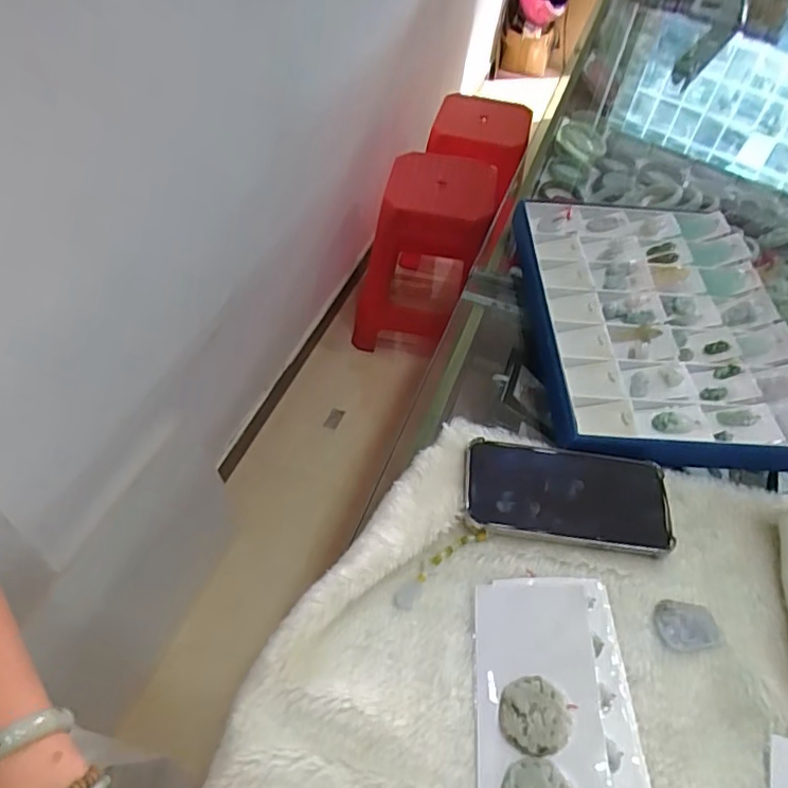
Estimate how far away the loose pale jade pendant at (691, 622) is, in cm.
42.9
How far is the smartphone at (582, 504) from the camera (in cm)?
48.2
